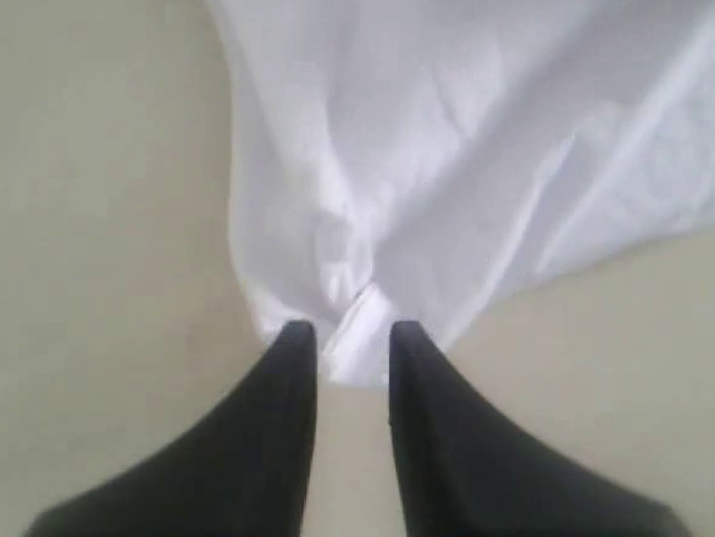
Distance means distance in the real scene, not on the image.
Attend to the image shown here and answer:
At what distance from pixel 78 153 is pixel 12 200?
28 millimetres

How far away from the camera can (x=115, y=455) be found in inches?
8.72

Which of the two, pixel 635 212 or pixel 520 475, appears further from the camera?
pixel 635 212

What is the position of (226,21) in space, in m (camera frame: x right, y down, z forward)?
(-0.050, -0.095, 0.228)

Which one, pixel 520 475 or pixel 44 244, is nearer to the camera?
pixel 520 475

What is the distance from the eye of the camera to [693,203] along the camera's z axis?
27.7cm

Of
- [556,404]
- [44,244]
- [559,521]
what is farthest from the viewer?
[556,404]

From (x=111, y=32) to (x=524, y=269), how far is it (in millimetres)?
185

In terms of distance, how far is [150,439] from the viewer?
0.224 metres

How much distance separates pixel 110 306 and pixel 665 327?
23.9 centimetres

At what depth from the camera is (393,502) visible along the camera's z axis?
246mm

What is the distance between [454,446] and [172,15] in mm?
203

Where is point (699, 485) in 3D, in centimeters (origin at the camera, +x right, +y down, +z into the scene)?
(15.9, 10.0, 28.5)

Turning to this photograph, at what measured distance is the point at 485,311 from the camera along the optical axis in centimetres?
25.6

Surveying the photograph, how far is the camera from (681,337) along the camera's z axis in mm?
281

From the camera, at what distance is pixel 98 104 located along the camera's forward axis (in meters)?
0.218

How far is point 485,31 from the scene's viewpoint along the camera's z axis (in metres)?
0.251

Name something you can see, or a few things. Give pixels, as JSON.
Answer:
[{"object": "T-shirt", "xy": [459, 142]}]
